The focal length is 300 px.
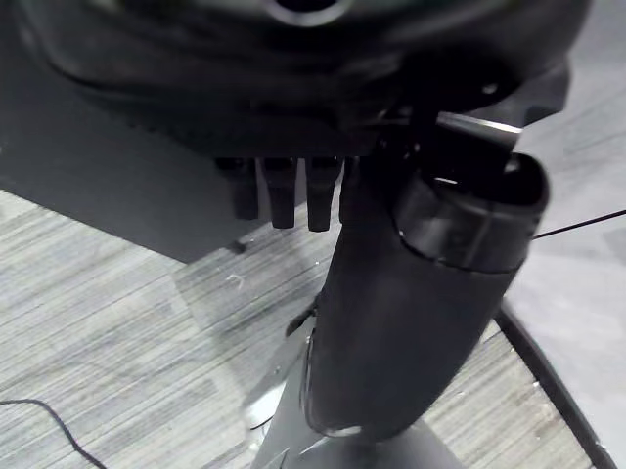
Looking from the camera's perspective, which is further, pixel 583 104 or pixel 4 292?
pixel 4 292

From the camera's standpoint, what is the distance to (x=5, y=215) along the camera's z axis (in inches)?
24.15

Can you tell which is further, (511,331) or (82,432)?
(511,331)

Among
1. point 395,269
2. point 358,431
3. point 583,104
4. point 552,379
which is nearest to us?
point 395,269

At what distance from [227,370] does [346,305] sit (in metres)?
0.609

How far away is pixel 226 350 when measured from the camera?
1.986ft

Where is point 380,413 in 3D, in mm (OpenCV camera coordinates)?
(15, 48, 85)

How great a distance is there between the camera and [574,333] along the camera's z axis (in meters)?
0.512

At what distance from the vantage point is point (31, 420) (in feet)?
1.807

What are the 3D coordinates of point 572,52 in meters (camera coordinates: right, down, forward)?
(0.267, -0.211, 0.316)

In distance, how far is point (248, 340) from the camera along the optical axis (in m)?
0.614

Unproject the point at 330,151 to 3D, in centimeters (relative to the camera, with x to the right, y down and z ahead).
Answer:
(0.1, -2.1, 6.7)

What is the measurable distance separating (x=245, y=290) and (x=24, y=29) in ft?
2.043

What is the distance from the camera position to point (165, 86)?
0.047 meters

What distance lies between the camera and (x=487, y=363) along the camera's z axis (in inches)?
25.82

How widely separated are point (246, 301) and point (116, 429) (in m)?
0.328

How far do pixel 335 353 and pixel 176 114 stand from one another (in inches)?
2.64

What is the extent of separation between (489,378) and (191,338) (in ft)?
2.106

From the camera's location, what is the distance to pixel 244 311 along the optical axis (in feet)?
2.055

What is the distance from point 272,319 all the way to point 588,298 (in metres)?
0.551

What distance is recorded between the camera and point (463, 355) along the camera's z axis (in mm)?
68

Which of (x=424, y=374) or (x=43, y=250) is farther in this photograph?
(x=43, y=250)

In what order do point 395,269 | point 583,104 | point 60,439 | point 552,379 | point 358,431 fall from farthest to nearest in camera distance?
point 552,379 → point 60,439 → point 583,104 → point 358,431 → point 395,269
